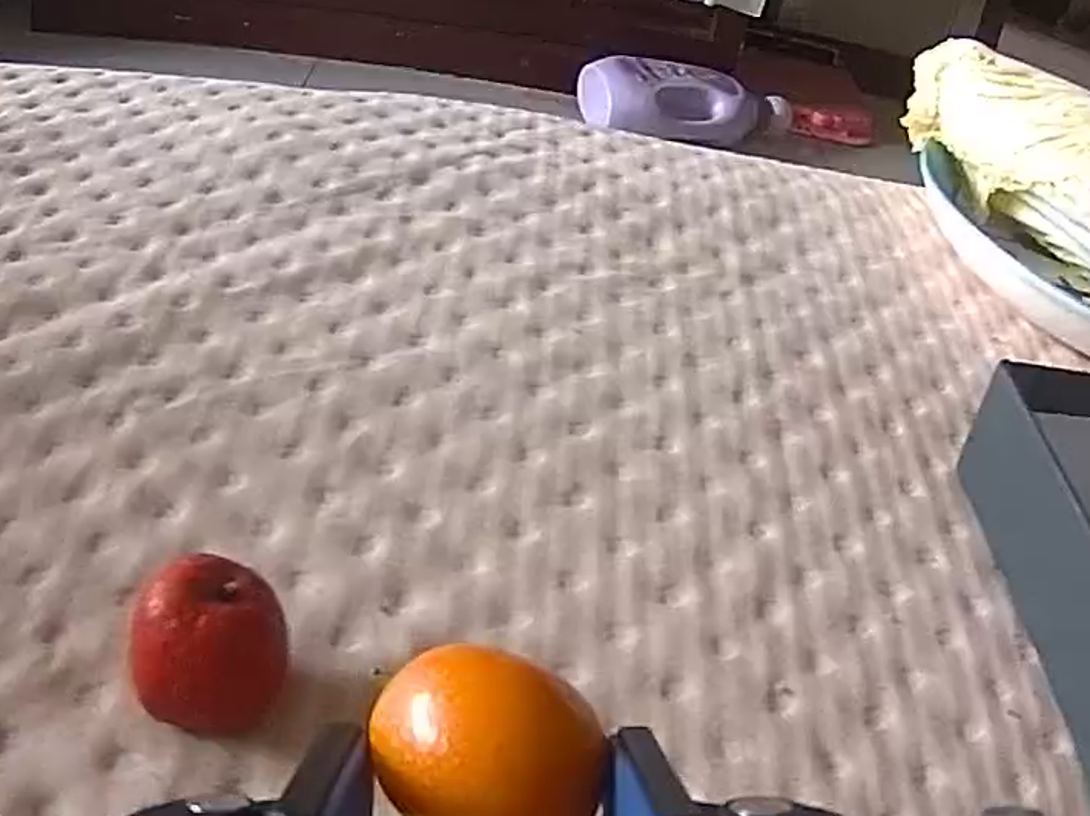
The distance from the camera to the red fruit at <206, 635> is 21.5 cm.
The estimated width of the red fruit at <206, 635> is 3.2 cm.
